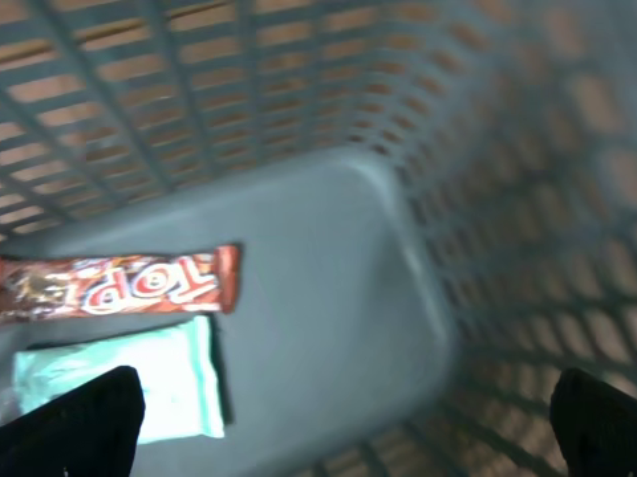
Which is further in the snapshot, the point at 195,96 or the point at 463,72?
the point at 463,72

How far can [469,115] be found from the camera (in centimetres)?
25.7

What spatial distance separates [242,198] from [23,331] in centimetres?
18.7

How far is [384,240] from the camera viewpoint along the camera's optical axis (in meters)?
0.36

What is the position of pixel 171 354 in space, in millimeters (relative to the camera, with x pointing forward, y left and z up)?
(323, 107, -85)

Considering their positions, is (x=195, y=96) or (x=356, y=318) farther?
(x=356, y=318)

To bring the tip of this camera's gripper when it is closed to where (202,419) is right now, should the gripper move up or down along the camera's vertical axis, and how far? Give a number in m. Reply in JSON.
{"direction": "down", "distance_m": 0.097}

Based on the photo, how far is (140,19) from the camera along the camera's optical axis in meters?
0.17

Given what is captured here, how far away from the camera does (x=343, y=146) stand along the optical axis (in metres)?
0.37

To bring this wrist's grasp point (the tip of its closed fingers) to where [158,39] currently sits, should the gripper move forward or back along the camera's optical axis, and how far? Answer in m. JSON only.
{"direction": "forward", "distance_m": 0.085}

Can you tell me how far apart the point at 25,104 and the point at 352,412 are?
286 mm

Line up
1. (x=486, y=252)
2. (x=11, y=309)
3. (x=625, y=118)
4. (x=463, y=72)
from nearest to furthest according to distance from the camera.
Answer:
(x=625, y=118), (x=463, y=72), (x=486, y=252), (x=11, y=309)

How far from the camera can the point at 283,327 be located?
34.3 cm

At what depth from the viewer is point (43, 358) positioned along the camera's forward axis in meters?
0.31

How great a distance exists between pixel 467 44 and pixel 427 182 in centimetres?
11.1

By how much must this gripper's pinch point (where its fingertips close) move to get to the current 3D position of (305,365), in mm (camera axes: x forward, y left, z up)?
(244, 14, -66)

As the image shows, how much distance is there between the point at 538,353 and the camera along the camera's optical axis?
0.846 ft

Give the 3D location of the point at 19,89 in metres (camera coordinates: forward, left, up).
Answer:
(0.181, 0.121, 0.061)

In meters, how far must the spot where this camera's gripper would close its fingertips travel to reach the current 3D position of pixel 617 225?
0.16

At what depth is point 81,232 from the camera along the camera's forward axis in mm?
334

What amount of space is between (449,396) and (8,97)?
335mm

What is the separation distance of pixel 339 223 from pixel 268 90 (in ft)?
0.47

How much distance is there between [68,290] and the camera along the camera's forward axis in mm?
318

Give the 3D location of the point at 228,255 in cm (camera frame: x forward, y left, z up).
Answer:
(34.0, 6.9, -1.3)

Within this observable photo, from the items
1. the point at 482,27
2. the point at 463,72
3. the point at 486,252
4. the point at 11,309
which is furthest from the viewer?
the point at 11,309

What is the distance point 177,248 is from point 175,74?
0.553ft

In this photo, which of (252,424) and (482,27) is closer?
(482,27)
